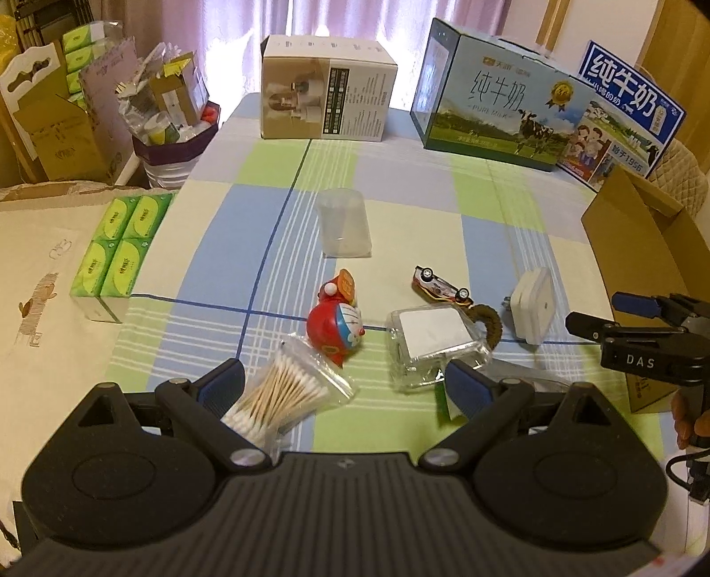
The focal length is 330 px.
**Which is closer to the camera if you compare point x=382, y=284 and point x=217, y=68?**
point x=382, y=284

**Which is closer to the camera if you compare point x=556, y=149 and point x=329, y=259?**
point x=329, y=259

**Which is closer to the camera if you compare point x=135, y=67 and point x=629, y=290?**
point x=629, y=290

**So how far away from us is point x=616, y=289 in this picture? (in cm) Roughly is fine. Digits only.**
36

**Roughly how far is point x=217, y=68 from point x=616, y=289 in the actual scene? (in cm) Roughly is fine. Digits only.**
155

**how far is point x=329, y=259 from point x=382, y=284 in real life
(in cm) Roughly is fine. Digits only.**
6

